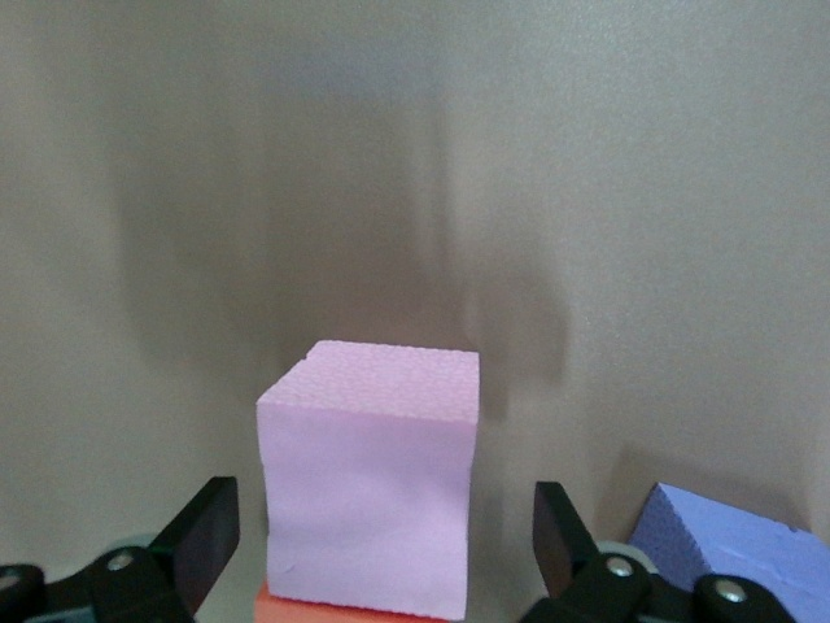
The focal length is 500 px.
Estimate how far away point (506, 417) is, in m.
0.188
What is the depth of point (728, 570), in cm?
14.8
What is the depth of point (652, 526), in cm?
18.3
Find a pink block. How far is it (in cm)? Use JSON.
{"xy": [367, 427], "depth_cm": 13.1}
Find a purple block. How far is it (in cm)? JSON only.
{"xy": [693, 535], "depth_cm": 16.1}
